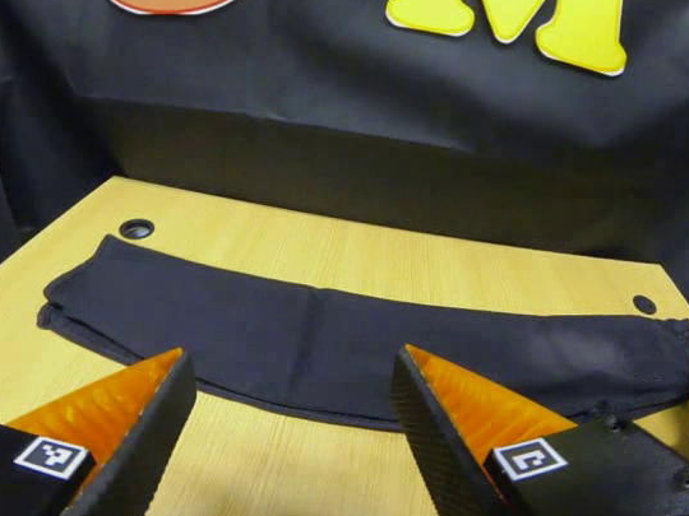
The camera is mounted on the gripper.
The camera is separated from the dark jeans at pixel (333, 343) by 46.8 cm.
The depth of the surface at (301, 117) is 51.6 cm.
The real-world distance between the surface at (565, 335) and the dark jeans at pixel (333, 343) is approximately 32.8 cm.
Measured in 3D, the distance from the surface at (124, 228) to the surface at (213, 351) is 29.9 cm.
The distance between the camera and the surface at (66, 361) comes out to 35.8 cm.
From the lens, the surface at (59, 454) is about 6.5 cm away.
